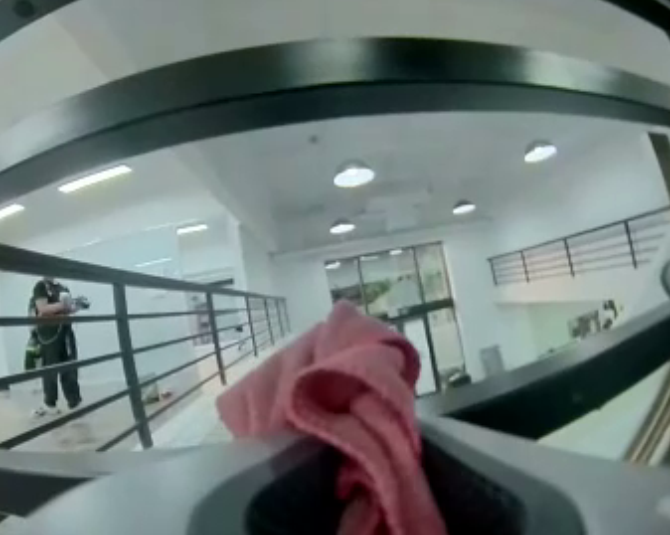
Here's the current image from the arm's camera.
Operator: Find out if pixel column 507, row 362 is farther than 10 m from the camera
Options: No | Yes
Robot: No
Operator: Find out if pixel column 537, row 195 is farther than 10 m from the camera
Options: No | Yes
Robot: No
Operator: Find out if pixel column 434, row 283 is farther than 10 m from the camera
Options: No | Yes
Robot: No
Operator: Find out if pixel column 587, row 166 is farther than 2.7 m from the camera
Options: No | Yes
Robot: Yes
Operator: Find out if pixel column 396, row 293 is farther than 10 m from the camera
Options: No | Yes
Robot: No
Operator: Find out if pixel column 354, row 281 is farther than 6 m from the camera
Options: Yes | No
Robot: Yes
